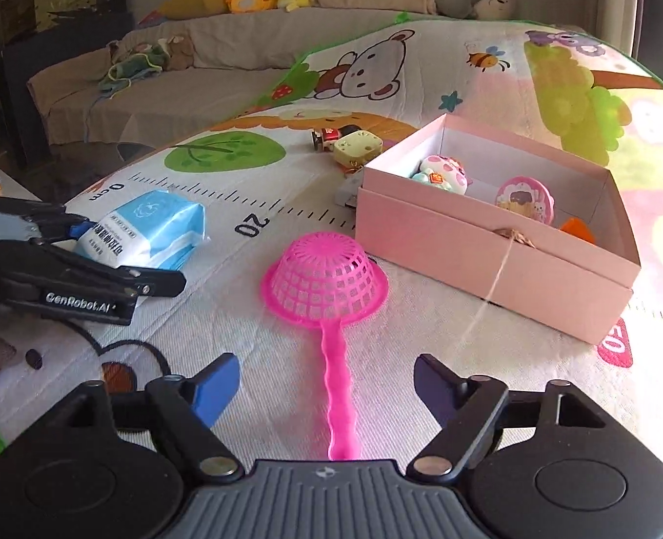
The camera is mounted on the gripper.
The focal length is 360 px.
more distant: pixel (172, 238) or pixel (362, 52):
Pixel (362, 52)
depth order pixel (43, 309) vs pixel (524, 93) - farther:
Pixel (524, 93)
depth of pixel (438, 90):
58.4 centimetres
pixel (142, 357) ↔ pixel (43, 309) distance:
7.6 centimetres
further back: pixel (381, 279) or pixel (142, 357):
Pixel (381, 279)
